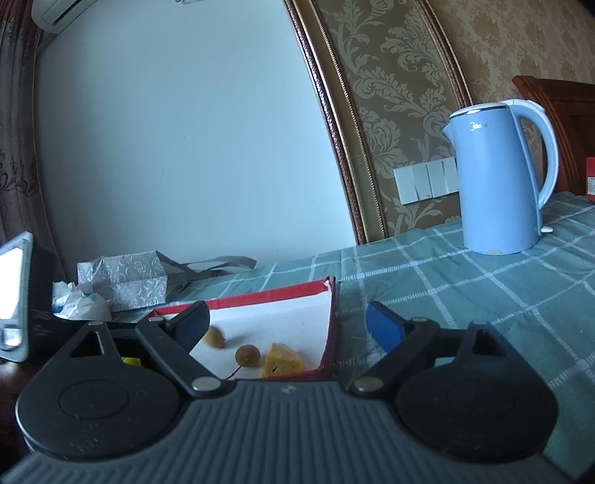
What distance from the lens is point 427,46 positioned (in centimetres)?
54.2

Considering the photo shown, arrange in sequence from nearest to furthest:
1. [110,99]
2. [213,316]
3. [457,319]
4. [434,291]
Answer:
[457,319]
[434,291]
[213,316]
[110,99]

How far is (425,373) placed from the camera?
0.183ft

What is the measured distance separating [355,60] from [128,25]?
901mm

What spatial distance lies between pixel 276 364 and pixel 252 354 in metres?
0.048

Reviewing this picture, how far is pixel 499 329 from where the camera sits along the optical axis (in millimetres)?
199

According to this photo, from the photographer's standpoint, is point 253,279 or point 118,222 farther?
point 118,222

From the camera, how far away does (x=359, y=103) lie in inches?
24.00

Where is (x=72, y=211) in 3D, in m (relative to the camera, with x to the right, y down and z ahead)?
(-0.913, -0.109, 0.917)

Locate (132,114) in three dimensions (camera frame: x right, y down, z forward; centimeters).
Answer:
(-53.9, -42.6, 79.2)

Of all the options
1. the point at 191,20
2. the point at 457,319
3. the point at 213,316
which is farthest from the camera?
the point at 191,20

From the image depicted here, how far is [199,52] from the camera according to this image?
71.0cm

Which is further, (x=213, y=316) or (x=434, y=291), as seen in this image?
(x=213, y=316)

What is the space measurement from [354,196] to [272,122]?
12.38 inches

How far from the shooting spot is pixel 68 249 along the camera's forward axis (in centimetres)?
96.1

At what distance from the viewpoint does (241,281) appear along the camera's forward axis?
582mm

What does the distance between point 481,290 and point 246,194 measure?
65.3 centimetres

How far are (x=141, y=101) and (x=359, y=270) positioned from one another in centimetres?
87.5

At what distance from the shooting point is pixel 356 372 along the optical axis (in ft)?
0.746

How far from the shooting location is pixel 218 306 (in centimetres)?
41.8

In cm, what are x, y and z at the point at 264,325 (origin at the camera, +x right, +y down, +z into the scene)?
(-3.1, 12.0, 36.0)

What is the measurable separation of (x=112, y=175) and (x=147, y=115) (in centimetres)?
26.2

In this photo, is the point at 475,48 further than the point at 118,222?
No
